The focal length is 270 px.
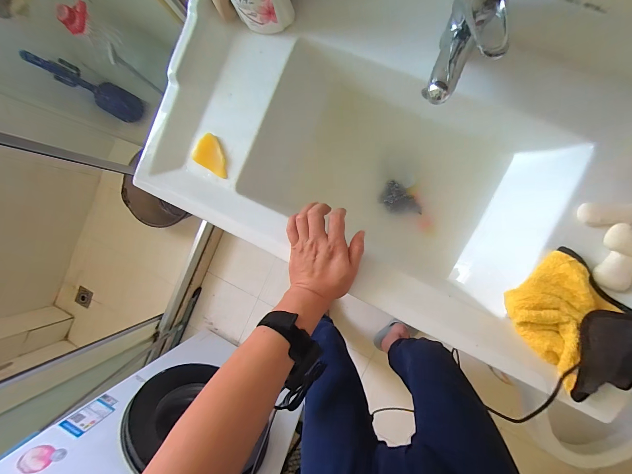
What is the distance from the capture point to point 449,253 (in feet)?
1.667

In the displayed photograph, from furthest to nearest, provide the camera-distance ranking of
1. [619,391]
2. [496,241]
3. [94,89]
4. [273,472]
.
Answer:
[94,89] > [273,472] > [496,241] > [619,391]

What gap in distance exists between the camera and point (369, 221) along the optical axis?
0.542 meters

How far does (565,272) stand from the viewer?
0.368m

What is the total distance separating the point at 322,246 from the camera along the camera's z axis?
1.285 ft

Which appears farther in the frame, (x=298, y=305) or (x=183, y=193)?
(x=183, y=193)

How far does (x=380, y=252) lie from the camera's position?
53.9 centimetres

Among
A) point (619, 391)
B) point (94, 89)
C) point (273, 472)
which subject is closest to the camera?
point (619, 391)

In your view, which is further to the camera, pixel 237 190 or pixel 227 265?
pixel 227 265

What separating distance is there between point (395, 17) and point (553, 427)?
1.137 metres

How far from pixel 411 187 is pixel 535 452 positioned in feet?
4.797

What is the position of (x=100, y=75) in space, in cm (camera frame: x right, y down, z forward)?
(-90.1, -67.3, 113.8)

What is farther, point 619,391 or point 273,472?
point 273,472

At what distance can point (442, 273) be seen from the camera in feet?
1.665

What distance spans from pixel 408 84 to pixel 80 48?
4.224 ft

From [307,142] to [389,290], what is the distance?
297 mm

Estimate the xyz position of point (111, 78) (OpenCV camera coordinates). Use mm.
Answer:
(-855, -663, 1139)

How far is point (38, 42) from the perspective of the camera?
3.077ft

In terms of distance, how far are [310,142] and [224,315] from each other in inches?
48.41

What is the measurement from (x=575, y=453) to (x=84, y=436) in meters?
1.389

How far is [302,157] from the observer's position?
0.502m

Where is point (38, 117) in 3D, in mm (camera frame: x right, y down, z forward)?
(-586, -252, 577)

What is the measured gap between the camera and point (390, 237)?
0.539 meters
